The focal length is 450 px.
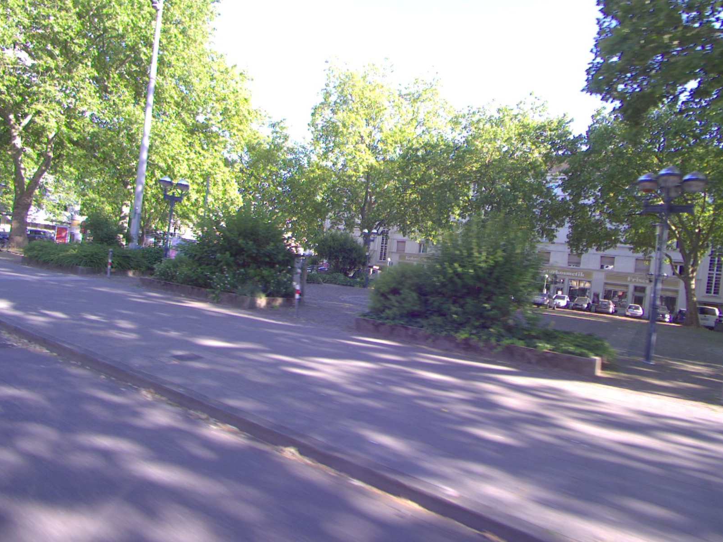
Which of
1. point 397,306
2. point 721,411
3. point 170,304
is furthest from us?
point 170,304

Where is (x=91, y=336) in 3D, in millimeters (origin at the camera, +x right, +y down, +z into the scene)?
(-3949, 936, 6821)

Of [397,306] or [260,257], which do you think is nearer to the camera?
[397,306]

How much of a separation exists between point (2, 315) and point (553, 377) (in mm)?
9086

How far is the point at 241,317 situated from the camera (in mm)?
10180

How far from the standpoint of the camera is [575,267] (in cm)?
5524

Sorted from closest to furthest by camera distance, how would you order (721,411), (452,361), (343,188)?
(721,411)
(452,361)
(343,188)

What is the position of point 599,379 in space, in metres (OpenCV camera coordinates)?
(3.86, 1.69, 6.95)

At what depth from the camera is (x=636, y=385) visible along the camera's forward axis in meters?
6.85

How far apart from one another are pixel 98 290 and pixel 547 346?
38.0 ft

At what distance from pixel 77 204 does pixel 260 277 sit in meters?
83.4

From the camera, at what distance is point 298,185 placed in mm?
53698

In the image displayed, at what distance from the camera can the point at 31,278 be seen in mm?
14079

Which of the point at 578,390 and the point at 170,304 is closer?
the point at 578,390

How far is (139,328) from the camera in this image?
7816mm

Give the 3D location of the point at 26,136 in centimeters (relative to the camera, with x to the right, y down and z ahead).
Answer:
(-2203, -855, 3129)

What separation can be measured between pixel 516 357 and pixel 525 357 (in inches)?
6.3

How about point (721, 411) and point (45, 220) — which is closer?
point (721, 411)

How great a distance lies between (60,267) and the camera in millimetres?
16783

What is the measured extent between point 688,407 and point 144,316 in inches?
367

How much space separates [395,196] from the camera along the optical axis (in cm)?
4639

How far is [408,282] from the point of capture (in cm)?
951

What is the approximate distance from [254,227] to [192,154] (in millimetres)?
26894
